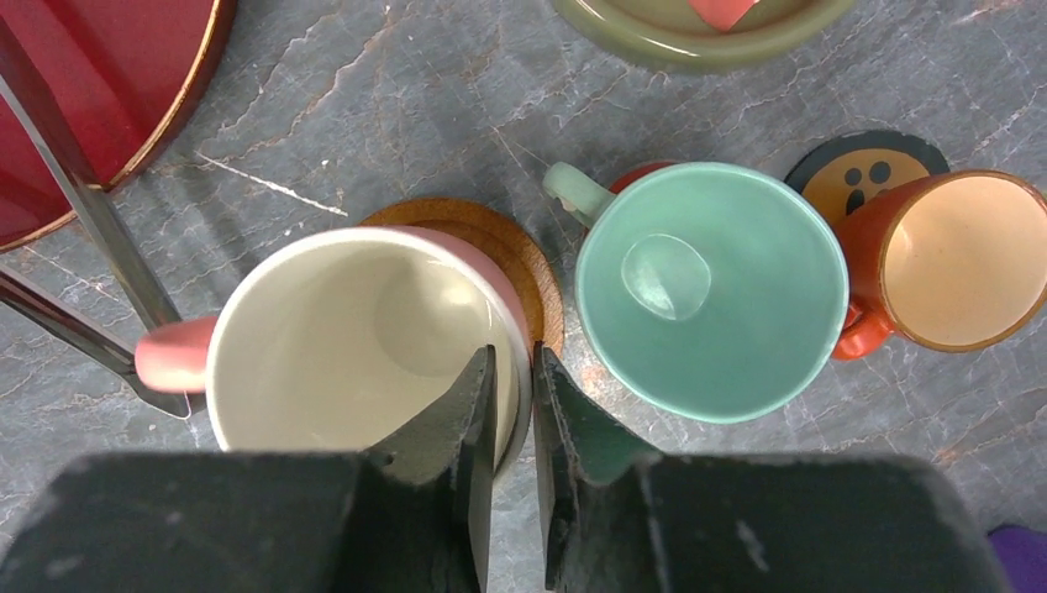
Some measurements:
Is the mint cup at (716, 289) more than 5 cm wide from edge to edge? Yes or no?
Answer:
yes
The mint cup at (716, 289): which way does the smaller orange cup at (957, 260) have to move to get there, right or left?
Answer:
left
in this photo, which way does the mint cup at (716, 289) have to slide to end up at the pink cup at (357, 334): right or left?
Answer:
left
